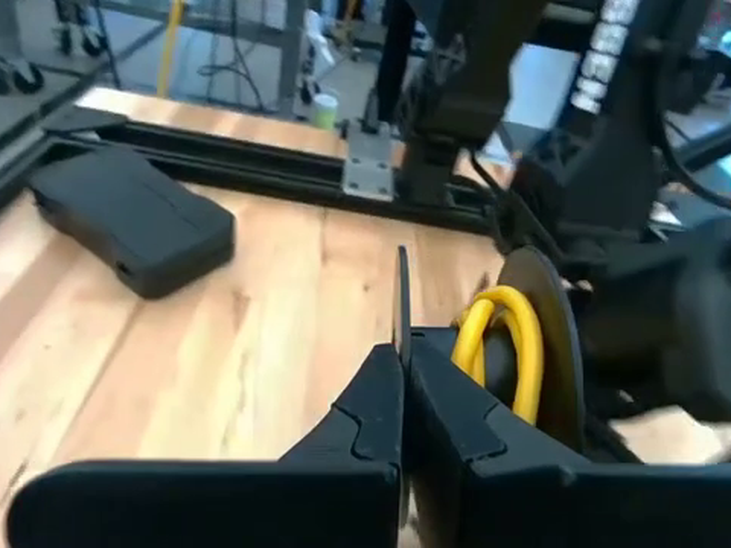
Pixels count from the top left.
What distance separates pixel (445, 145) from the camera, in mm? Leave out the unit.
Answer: 465
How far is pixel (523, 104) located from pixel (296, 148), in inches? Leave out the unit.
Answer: 119.1
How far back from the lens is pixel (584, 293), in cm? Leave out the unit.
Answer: 23.2
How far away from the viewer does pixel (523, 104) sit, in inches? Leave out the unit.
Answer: 127.0
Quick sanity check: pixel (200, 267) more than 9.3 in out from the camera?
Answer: yes
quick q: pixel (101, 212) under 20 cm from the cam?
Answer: no
